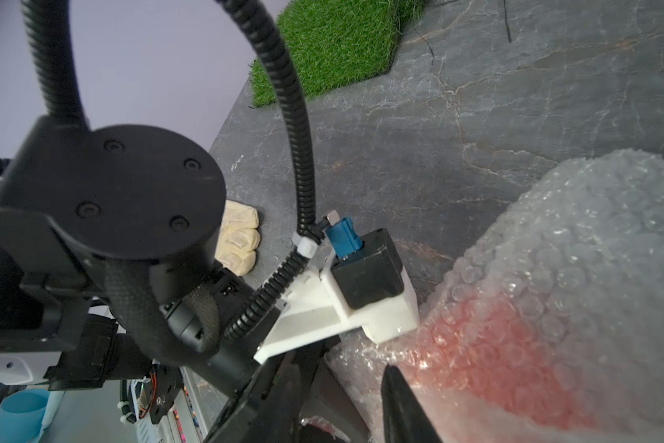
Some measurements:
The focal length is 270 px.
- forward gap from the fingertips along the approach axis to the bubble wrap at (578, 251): 0.038 meters.
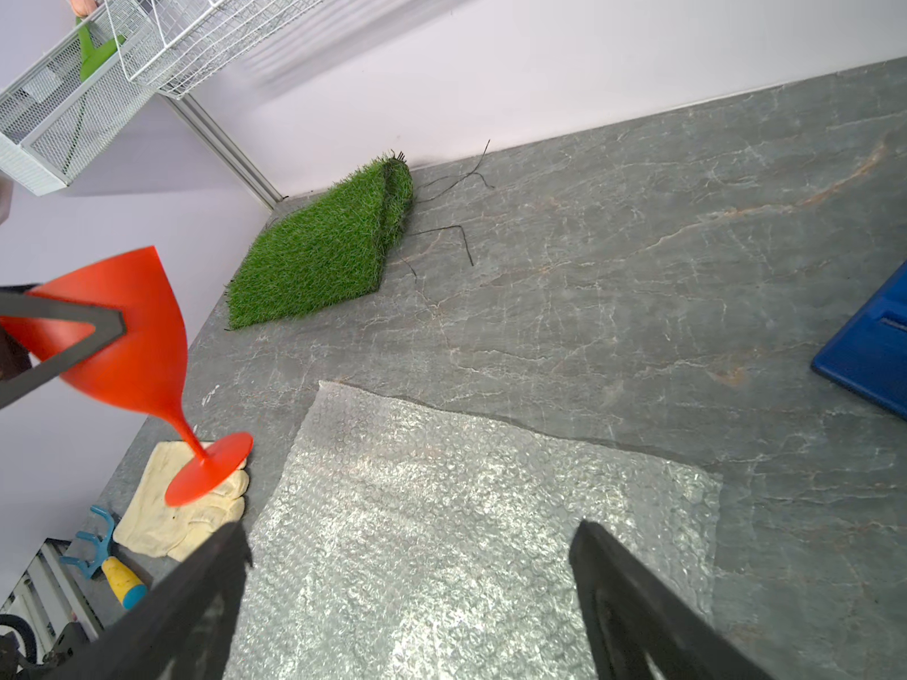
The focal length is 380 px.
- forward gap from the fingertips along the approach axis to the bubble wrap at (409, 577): 0.133 meters.
